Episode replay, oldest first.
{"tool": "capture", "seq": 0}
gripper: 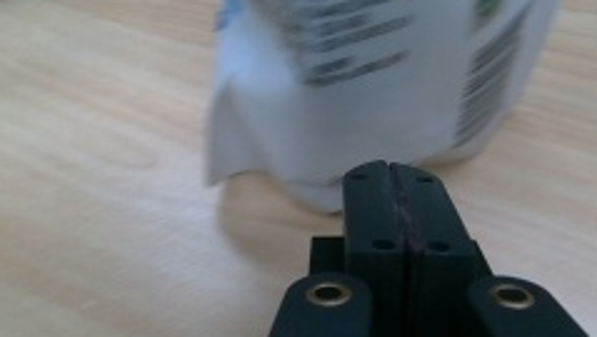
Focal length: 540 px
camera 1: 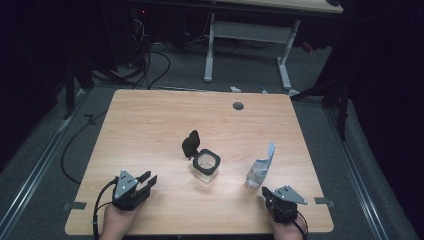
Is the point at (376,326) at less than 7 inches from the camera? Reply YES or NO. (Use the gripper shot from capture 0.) YES
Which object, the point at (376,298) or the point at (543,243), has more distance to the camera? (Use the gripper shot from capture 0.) the point at (543,243)
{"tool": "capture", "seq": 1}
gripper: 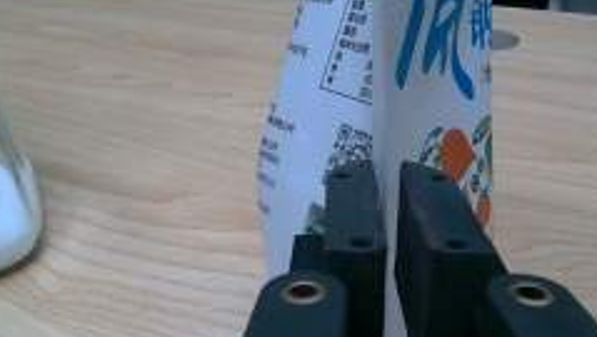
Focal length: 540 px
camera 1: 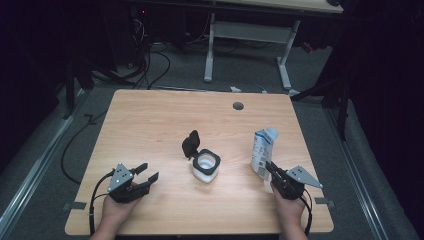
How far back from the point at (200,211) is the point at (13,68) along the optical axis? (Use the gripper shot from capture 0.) 1.4 inches
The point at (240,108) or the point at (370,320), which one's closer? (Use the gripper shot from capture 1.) the point at (370,320)
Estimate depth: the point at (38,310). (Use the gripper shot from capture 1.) 7.9 inches
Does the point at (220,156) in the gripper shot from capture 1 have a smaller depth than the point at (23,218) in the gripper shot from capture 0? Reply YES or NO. NO
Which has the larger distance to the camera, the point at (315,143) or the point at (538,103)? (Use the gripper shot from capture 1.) the point at (538,103)
